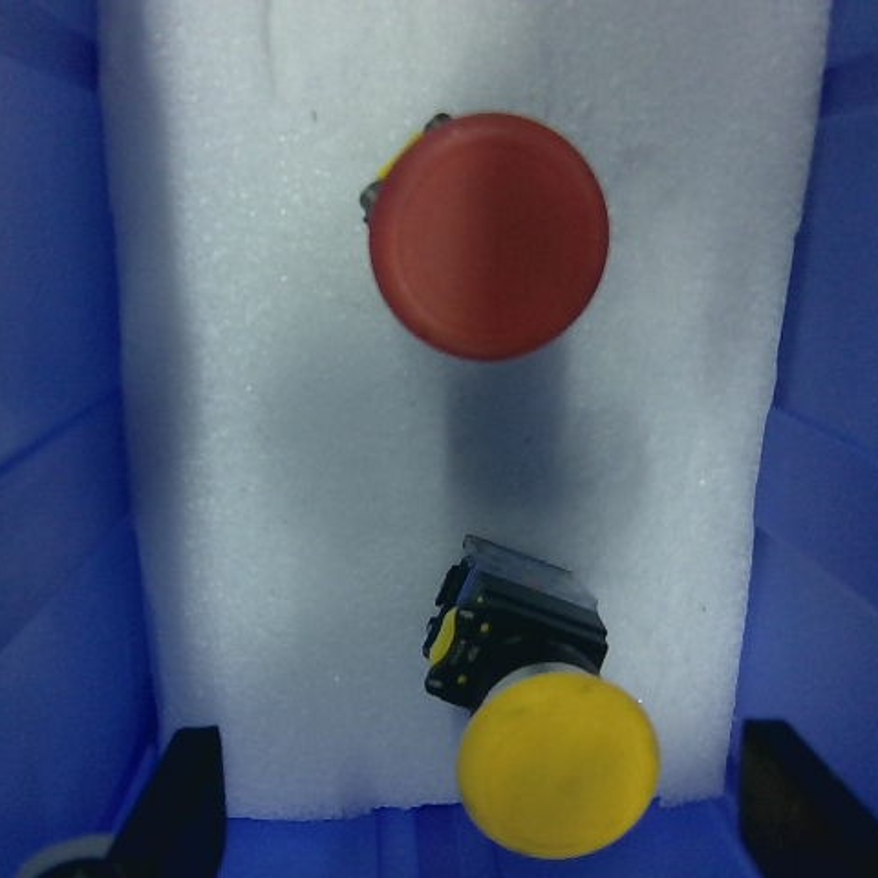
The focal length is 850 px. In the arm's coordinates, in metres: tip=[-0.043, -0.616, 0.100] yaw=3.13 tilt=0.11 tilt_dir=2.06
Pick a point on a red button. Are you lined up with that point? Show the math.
Red button: at (491, 235)
Going straight down, the gripper lands at: (475, 746)
Offset right in the image ≈ 0.003 m
Offset up in the image ≈ 0.093 m
Image right, in the arm's axes = (cos(yaw), sin(yaw)) = (cos(3.13), sin(3.13)) = (-1.000, 0.012)
Image up, in the arm's axes = (-sin(yaw), cos(yaw)) = (-0.012, -1.000)
Move = offset right · image right + offset up · image up = 0.003 · (-1.000, 0.012) + 0.093 · (-0.012, -1.000) = (-0.004, -0.093) m
Target = tip + move = (-0.043, -0.616) + (-0.004, -0.093) = (-0.047, -0.709) m
Distance to move = √((-0.004)² + (-0.093)²) = 0.093 m
Lined up (within 0.02 m)? 0.093 ≥ 0.02, so no
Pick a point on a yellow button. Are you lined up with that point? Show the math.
Yellow button: at (556, 761)
Going straight down, the gripper lands at: (475, 746)
Offset right in the image ≈ 0.015 m
Offset up in the image ≈ -0.001 m
Image right, in the arm's axes = (cos(yaw), sin(yaw)) = (cos(3.13), sin(3.13)) = (-1.000, 0.012)
Image up, in the arm's axes = (-sin(yaw), cos(yaw)) = (-0.012, -1.000)
Move = offset right · image right + offset up · image up = 0.015 · (-1.000, 0.012) + (-0.001) · (-0.012, -1.000) = (-0.015, 0.001) m
Target = tip + move = (-0.043, -0.616) + (-0.015, 0.001) = (-0.058, -0.615) m
Distance to move = √((-0.015)² + 0.001²) = 0.015 m
Lined up (within 0.02 m)? 0.015 < 0.02, so yes
